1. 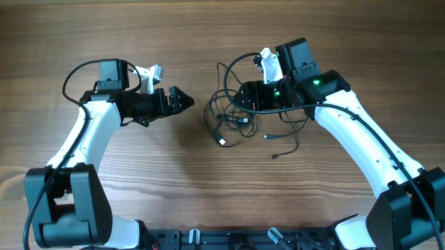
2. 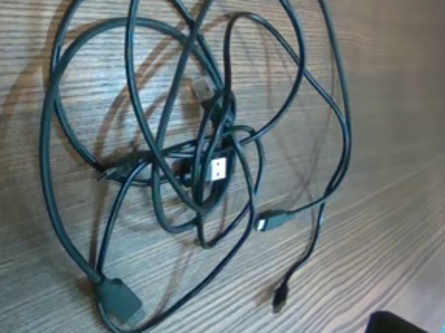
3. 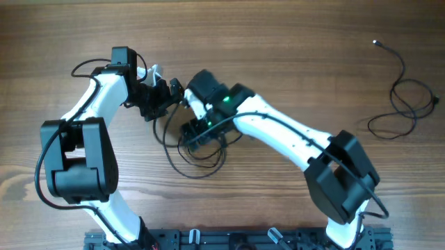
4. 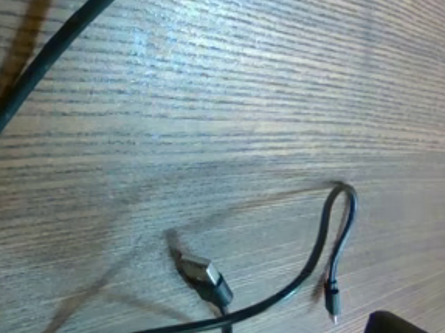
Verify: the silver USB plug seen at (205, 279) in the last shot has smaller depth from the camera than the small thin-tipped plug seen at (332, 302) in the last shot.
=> Yes
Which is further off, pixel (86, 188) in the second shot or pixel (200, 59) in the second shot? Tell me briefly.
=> It's pixel (200, 59) in the second shot.
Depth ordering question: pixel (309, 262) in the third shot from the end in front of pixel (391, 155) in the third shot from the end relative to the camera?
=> Yes
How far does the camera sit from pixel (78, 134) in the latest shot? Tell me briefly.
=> Depth: 0.131 m.
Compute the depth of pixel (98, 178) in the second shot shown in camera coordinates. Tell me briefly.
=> 0.230 m or so.
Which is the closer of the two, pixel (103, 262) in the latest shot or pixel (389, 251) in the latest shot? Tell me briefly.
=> The closer one is pixel (103, 262) in the latest shot.
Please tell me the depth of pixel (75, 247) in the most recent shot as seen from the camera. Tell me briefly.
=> About 0.148 m.
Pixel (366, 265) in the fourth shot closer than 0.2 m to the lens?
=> No
